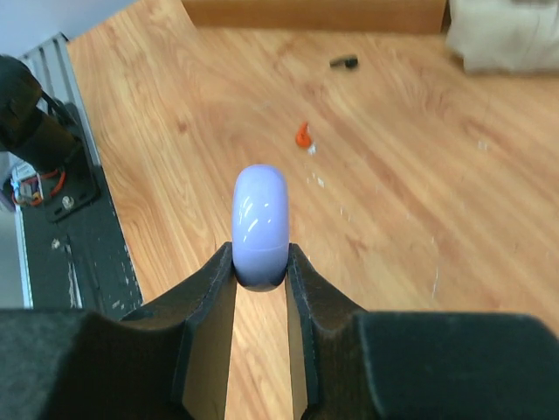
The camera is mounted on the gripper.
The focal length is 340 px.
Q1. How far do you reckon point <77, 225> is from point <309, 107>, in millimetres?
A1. 305

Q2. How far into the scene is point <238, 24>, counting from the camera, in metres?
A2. 0.476

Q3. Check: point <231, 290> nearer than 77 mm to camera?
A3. No

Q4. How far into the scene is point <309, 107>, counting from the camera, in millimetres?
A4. 386

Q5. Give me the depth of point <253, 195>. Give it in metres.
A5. 0.120

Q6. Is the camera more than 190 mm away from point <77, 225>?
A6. Yes

